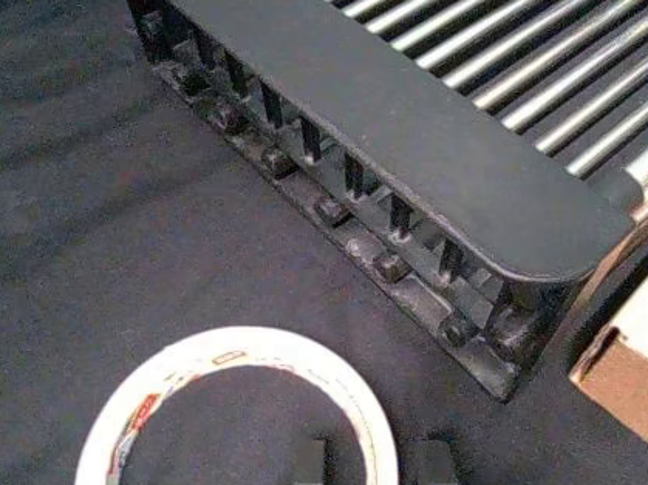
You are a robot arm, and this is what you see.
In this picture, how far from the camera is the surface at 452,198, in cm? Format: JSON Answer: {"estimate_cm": 12.6}
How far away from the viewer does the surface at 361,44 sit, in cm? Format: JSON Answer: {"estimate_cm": 15.7}
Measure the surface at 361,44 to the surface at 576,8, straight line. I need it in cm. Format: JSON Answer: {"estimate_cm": 17.6}
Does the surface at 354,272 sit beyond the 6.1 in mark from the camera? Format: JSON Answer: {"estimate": true}
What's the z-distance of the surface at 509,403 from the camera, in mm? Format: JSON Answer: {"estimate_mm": 189}
